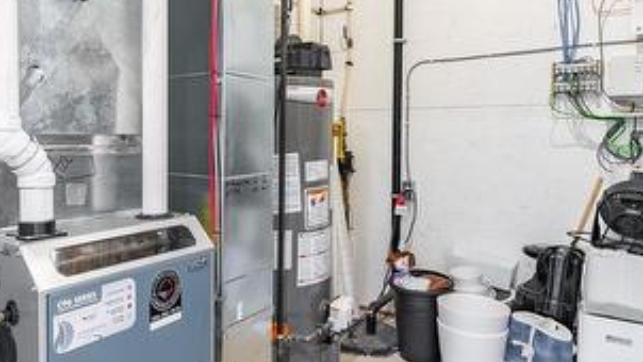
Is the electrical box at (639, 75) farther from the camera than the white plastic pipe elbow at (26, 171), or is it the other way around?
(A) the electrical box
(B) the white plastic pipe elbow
(A)

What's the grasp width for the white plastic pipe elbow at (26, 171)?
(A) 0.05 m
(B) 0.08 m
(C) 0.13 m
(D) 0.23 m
(B)

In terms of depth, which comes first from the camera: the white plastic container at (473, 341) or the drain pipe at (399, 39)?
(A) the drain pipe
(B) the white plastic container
(B)

